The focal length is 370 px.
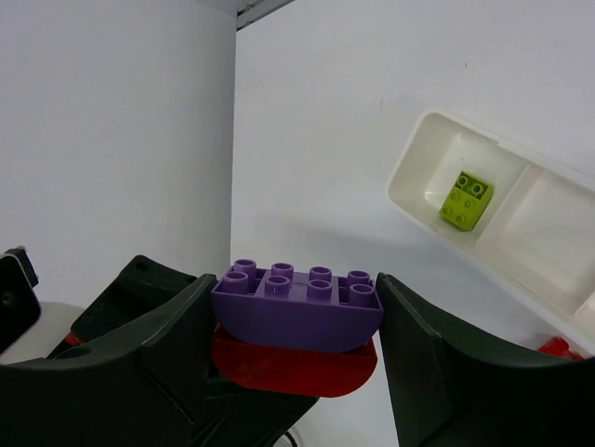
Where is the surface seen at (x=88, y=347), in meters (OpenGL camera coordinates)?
(-0.045, -0.025, -0.076)

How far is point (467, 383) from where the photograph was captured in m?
0.066

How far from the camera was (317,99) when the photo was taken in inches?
20.28

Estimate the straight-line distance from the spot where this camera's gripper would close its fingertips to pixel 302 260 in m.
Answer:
0.404

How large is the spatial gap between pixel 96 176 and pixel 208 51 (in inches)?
13.21

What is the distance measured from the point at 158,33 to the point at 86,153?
0.258 meters

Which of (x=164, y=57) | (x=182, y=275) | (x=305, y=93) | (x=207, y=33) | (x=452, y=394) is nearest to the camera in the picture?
(x=452, y=394)

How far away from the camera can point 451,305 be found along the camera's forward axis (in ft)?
1.244

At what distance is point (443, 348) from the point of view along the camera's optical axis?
7.7 centimetres

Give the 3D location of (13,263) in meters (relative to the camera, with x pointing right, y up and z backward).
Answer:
(-0.147, -0.018, -0.183)

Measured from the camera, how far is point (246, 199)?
26.03 inches

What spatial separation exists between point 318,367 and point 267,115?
0.531 meters

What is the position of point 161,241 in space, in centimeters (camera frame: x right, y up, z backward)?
(-28.3, -2.7, -72.1)

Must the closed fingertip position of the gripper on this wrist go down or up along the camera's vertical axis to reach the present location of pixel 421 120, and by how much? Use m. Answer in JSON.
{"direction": "up", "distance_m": 0.119}

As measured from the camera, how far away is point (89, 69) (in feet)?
1.983

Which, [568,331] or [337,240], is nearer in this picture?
[568,331]

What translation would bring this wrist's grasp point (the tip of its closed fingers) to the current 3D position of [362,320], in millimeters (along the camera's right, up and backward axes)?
(23, -11, 21)

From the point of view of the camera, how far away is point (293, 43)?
55.1cm

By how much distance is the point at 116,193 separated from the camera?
656 mm

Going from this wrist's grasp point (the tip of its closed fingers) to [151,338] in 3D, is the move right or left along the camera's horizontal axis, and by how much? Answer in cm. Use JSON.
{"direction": "left", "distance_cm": 3.2}

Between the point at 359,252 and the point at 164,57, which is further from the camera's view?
the point at 164,57

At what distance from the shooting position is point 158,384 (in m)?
0.082

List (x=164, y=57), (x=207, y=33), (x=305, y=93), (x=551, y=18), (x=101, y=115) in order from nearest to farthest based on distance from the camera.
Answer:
(x=551, y=18), (x=305, y=93), (x=101, y=115), (x=164, y=57), (x=207, y=33)

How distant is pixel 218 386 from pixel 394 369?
0.072 metres

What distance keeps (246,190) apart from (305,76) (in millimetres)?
225

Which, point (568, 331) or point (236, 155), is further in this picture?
point (236, 155)

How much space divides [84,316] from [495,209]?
1.106ft
